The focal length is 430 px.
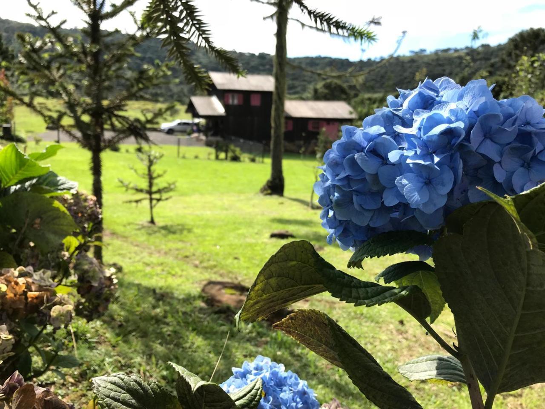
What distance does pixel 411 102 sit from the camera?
0.80 meters

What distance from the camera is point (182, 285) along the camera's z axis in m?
5.11

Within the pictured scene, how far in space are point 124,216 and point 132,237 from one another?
2143 millimetres

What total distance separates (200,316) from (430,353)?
2092 millimetres

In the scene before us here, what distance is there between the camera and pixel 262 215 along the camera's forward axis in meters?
10.4

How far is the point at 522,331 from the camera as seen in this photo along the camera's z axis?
0.67m

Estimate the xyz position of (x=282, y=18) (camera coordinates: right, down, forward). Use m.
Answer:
(0.27, -4.86, 11.37)

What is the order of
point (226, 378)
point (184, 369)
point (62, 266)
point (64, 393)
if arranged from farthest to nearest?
point (226, 378) → point (64, 393) → point (62, 266) → point (184, 369)

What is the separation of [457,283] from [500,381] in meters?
0.20

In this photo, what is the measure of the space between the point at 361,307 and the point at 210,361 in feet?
6.84

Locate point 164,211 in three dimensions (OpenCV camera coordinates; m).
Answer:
(-2.73, 0.18, 10.98)

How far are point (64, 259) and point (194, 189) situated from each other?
43.2 feet

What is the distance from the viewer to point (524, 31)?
39.2m

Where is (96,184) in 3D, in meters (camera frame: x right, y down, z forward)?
(-2.22, -0.26, 5.47)

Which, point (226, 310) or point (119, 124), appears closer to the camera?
point (226, 310)

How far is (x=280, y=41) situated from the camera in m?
11.4

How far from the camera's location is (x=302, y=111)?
33406 mm

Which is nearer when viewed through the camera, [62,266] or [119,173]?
[62,266]

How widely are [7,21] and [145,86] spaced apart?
8.22 meters

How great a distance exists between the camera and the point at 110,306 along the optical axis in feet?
13.2

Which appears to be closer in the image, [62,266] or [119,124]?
[62,266]

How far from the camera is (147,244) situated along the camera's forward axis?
7512 mm

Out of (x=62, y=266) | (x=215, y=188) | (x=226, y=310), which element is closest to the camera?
(x=62, y=266)
